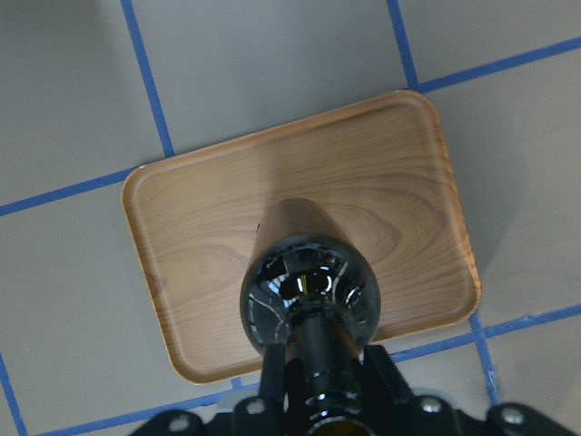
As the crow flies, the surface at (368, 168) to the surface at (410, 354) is 0.188 m.
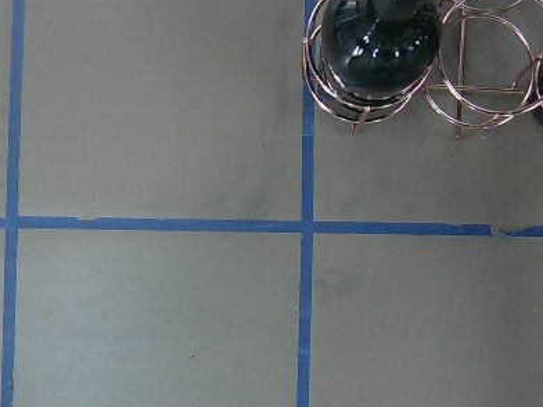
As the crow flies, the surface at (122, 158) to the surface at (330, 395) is 0.262 m.
